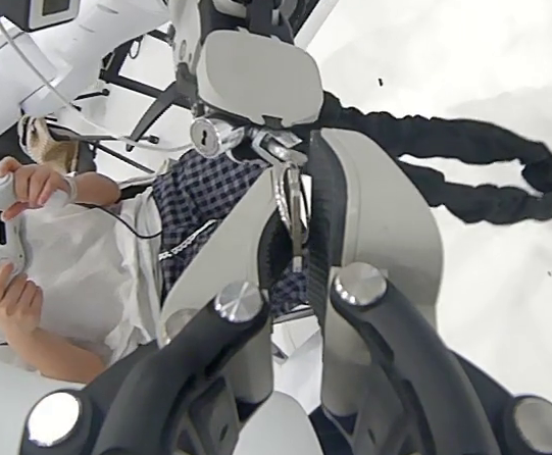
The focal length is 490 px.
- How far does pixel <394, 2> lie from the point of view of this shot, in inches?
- About 23.3 inches.
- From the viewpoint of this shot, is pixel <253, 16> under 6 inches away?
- No.
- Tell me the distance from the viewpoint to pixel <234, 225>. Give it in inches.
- About 4.3 inches.
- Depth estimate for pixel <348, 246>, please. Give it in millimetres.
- About 96 millimetres.
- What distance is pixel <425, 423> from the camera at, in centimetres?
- About 6.9 centimetres.
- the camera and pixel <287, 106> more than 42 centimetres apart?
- No.
